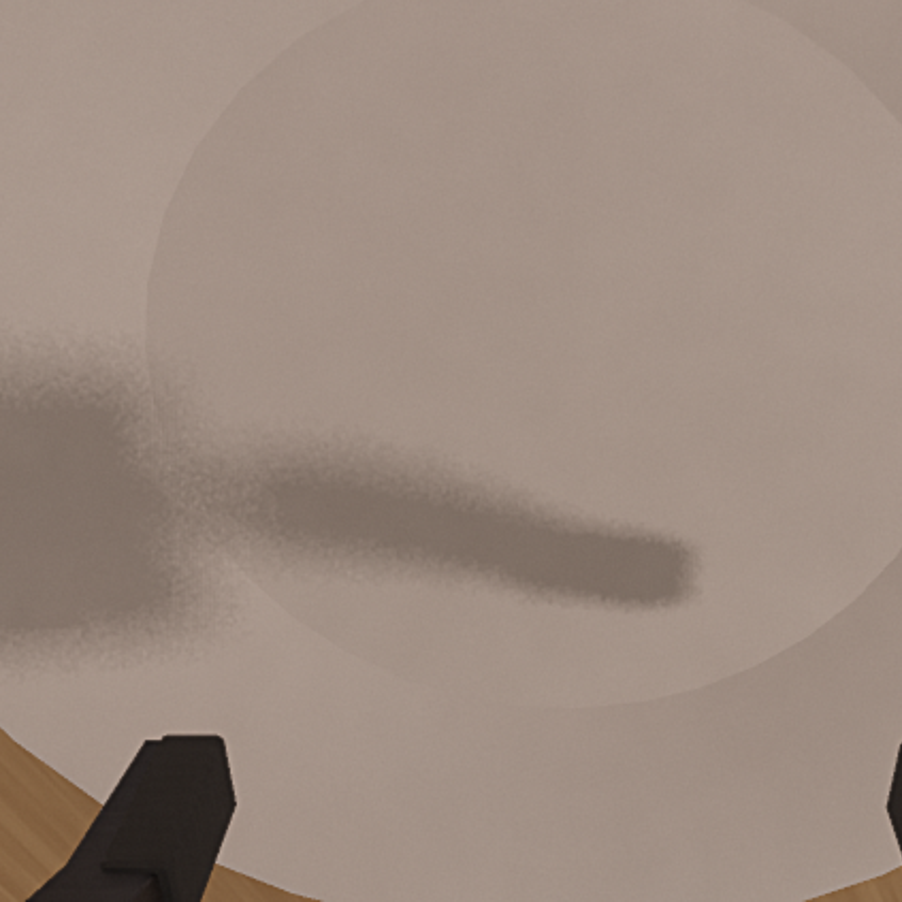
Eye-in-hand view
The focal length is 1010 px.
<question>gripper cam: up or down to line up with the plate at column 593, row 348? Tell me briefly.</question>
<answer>Up, in the camera frame.</answer>
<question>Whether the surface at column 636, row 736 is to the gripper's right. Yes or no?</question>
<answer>Yes</answer>
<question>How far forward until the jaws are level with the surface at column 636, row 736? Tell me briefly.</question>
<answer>That'd be 3.6 centimetres.</answer>
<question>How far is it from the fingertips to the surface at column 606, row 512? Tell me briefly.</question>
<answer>4.3 centimetres away.</answer>
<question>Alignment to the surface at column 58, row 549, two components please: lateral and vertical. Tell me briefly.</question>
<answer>Needs 8.1 centimetres left and 1.6 centimetres up to point at the surface at column 58, row 549.</answer>
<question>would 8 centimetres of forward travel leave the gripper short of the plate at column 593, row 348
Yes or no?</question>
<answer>No</answer>
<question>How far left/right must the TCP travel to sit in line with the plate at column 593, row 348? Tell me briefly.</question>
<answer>Approximately 0.5 centimetres right.</answer>
